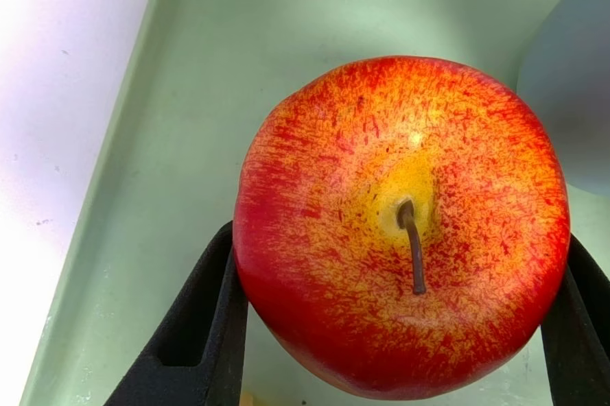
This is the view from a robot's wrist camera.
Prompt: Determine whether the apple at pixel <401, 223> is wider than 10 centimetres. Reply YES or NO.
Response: NO

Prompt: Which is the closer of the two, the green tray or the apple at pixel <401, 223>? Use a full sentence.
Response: In the comparison between the green tray and the apple at pixel <401, 223>, the closer to the camera is the apple.

